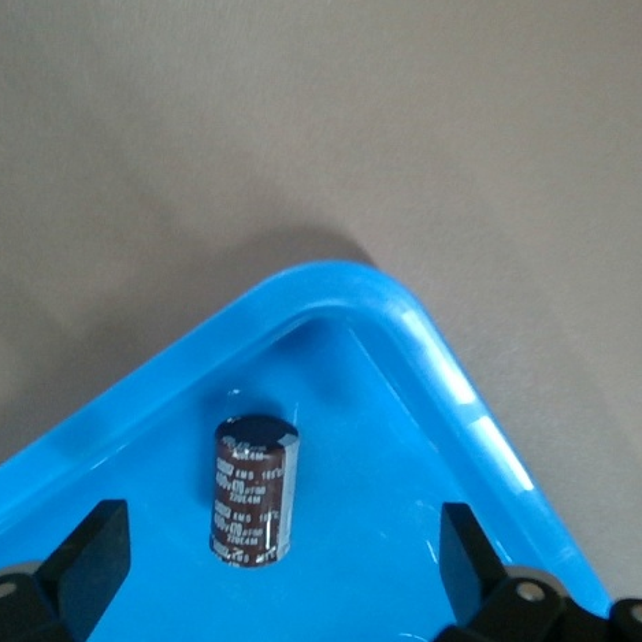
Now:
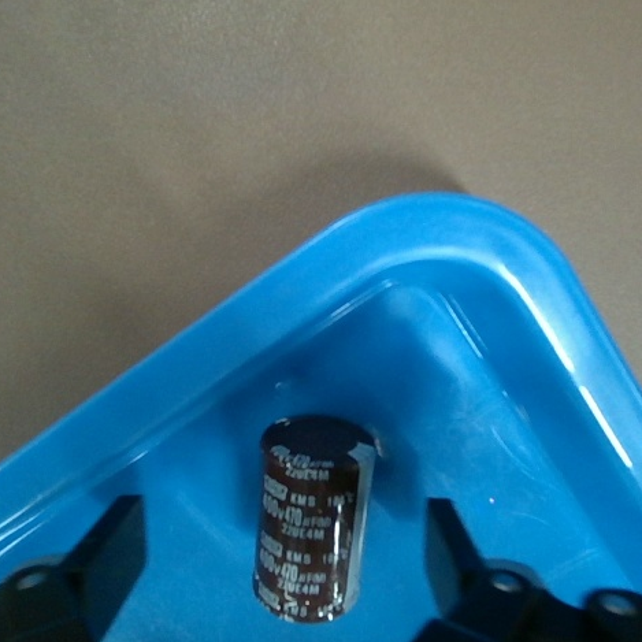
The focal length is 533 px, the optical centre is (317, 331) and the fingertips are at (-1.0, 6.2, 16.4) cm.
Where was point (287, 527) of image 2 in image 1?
[233, 495]
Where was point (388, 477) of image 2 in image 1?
[311, 460]
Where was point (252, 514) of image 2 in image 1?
[209, 489]
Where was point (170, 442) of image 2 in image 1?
[144, 436]
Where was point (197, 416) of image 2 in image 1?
[166, 416]
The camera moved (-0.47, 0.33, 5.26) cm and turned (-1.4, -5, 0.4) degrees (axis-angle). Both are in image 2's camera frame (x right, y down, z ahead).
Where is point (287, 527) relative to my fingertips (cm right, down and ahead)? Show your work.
In image 1: (233, 495)
Lens distortion: small
Corrected for the turn = (233, 495) rotated by (1.4, 5, -0.4) degrees = (282, 480)
Disparity in y = 480 - 527 = -47 px
Pixels from centre = 480 - 331 = 149 px
Depth = (focal length * move down - pixels from centre * move ahead) / disparity = (533 * 0.33 - 149 * 5.26) / (-47) = (175.89 - 783.74) / (-47) = -607.85 / (-47) = 12.9 cm
Right of the camera = (x - centre x) * depth / focal length = (287 - 317) * 12.9 / 533 = -0.7 cm
Down from the camera = (y - centre y) * depth / focal length = (527 - 331) * 12.9 / 533 = 4.7 cm
Offset = (right, down, depth) - fingertips = (-0.7, 4.7, 12.9) - (-1.0, 6.2, 16.4) = (0.3, -1.5, -3.5) cm
Would the fingertips close on that exact spot? maybe
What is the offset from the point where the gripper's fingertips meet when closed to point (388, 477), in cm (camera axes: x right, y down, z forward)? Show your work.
In image 1: (311, 460)
Lens distortion: small
Corrected for the turn = (311, 460) rotated by (1.4, 5, -0.4) degrees = (358, 447)
Disparity in x = 358 - 388 = -30 px
Pixels from centre = 358 - 317 = 41 px
Depth = (focal length * move right - pixels from centre * move ahead) / disparity = (533 * (-0.47) - 41 * 5.26) / (-30) = (-250.51 - 215.66) / (-30) = -466.17 / (-30) = 15.5 cm
Right of the camera = (x - centre x) * depth / focal length = (388 - 317) * 15.5 / 533 = 2.1 cm
Down from the camera = (y - centre y) * depth / focal length = (477 - 331) * 15.5 / 533 = 4.2 cm
Offset = (right, down, depth) - fingertips = (2.1, 4.2, 15.5) - (-1.0, 6.2, 16.4) = (3.1, -2.0, -0.9) cm
Would the fingertips close on that exact spot? no
